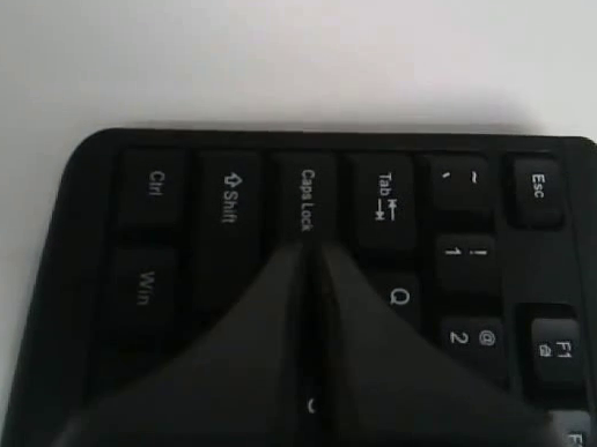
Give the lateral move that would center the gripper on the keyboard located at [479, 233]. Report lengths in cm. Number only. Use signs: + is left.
-4.2
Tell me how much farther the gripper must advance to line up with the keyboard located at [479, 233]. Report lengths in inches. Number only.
0.9
